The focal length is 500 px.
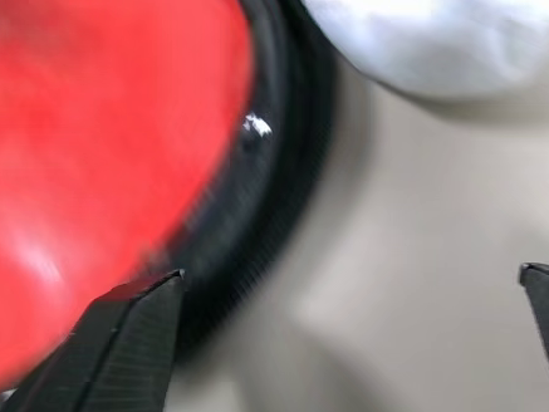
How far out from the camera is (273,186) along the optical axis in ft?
0.427

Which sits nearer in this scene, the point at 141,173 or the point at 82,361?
the point at 82,361

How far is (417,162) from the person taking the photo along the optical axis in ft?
0.454

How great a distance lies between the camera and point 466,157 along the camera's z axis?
5.40 inches

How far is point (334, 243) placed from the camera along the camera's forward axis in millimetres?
133

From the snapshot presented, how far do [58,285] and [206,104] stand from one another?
0.062 m

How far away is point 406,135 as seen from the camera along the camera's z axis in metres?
0.142

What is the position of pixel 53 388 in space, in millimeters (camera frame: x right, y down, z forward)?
(-28, 23, 62)

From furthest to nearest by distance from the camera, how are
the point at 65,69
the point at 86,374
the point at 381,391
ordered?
the point at 65,69, the point at 381,391, the point at 86,374

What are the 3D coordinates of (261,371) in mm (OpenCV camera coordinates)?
(-3, 41, 120)

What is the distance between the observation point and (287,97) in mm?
139

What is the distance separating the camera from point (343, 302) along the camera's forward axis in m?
0.126

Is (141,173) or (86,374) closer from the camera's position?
(86,374)

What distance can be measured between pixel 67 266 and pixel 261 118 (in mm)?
64

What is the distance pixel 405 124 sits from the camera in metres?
0.143

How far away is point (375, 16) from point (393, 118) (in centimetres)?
2.8

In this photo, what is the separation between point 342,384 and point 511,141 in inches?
3.27

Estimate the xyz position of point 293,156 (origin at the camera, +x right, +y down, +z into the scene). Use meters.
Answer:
(0.005, -0.013, 0.135)

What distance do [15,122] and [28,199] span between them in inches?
1.16

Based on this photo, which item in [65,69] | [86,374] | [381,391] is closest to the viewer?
[86,374]

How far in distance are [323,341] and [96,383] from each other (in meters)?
0.069

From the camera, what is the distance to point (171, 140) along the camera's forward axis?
0.141 m

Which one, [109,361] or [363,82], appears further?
[363,82]
